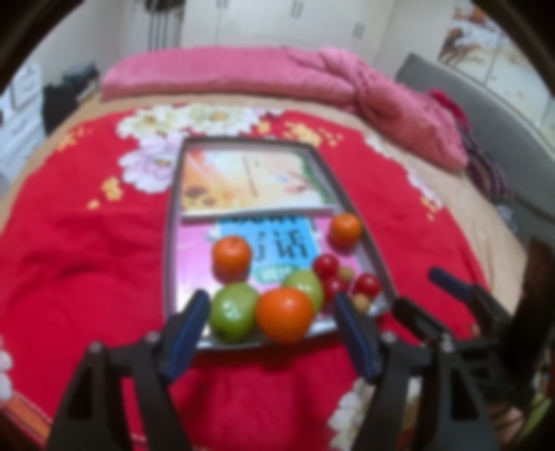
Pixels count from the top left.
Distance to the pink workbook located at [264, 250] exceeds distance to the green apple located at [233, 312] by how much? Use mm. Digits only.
86
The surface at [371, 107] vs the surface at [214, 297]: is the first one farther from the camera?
yes
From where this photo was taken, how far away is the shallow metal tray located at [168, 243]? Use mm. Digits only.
188
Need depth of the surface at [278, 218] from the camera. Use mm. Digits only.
266
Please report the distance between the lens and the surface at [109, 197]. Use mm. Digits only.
218
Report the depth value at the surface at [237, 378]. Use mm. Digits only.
154
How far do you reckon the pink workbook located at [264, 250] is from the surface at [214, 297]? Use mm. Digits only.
92
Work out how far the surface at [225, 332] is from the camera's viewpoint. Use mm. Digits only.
144
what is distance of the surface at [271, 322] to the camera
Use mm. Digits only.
134
